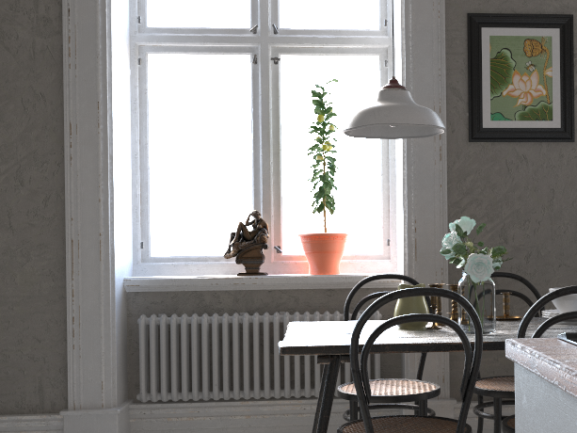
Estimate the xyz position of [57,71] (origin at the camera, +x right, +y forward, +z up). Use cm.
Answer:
(-105, 405, 67)

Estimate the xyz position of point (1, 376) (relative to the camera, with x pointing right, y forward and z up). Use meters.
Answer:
(-1.30, 4.01, -0.74)

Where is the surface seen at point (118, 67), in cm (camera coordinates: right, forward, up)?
(-80, 415, 71)

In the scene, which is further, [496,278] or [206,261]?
[206,261]

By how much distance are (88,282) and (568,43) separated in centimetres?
253

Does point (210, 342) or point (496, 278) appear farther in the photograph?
point (210, 342)

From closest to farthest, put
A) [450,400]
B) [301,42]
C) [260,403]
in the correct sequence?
1. [450,400]
2. [260,403]
3. [301,42]

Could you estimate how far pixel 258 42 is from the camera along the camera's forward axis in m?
4.39

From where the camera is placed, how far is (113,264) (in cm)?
400

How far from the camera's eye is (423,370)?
363 centimetres

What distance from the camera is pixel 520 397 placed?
1444 millimetres

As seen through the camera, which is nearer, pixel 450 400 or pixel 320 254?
pixel 450 400

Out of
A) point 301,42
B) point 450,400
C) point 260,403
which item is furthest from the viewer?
point 301,42

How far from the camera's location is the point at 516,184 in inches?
155

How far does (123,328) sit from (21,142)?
982 millimetres

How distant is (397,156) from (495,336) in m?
1.65

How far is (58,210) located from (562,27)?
2533 millimetres

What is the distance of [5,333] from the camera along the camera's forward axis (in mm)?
4010

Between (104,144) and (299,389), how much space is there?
4.82ft

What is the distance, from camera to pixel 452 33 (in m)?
3.98

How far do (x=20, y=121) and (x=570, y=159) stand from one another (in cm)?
259

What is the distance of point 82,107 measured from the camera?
401cm

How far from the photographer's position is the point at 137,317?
4.20 metres
